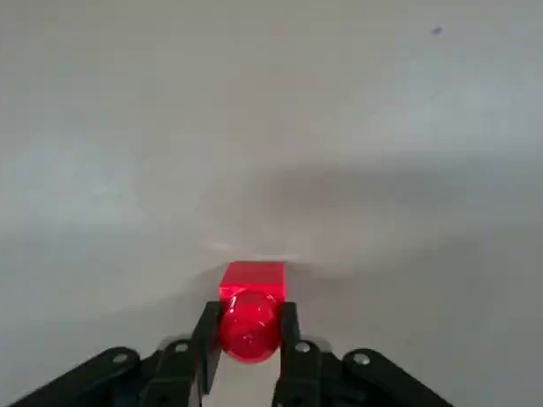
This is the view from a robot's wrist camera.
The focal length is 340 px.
Looking through the camera, point (208,272) is about 0.189 m away.
Depth-wise, of point (107,134) and the held red block seen at (249,313), the nearer is the held red block seen at (249,313).
From the viewpoint of this photo, point (348,7) is 0.183 m away.
Taking depth into account, point (335,274) and the held red block seen at (249,313) are 0.067 m apart.
The distance of point (107,134) from point (258,227) is about 0.096 m.
Point (258,227) lies at roughly 0.188 m from the camera.
The estimated distance from point (123,222) to point (531,74) is 0.238 m.
